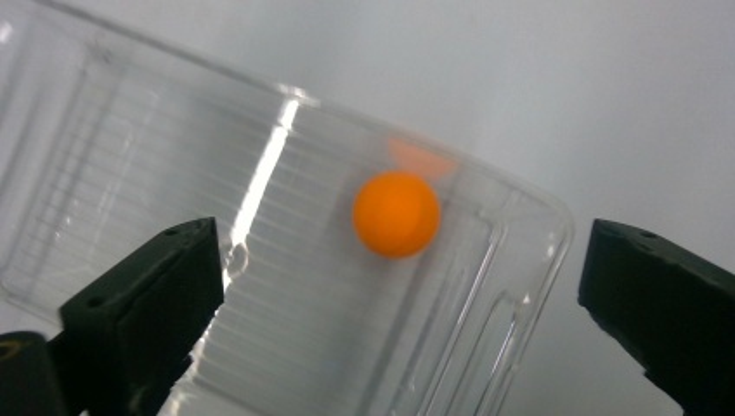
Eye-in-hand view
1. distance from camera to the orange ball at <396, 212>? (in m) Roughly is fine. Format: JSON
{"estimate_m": 0.16}
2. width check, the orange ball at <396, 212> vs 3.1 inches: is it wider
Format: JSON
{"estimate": false}
